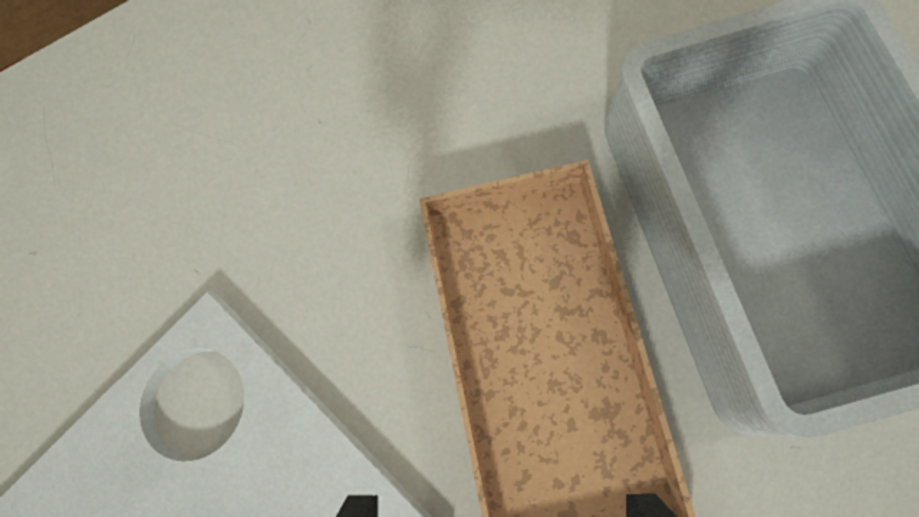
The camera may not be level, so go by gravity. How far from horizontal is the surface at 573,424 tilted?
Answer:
0°
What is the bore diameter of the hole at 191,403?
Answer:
1.5 inches
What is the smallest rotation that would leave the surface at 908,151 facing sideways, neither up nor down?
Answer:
0°
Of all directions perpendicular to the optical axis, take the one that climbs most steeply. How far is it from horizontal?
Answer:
17°
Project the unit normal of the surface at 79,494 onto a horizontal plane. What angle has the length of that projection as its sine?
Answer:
0°
